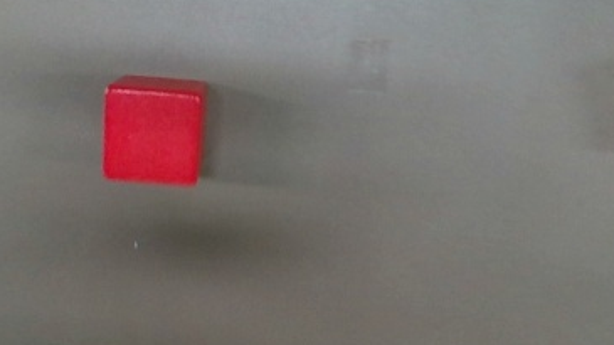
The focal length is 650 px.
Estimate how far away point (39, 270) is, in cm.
40.6
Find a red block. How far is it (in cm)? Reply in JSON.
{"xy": [153, 115], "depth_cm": 33.8}
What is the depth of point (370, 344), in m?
0.41
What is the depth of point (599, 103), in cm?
36.9
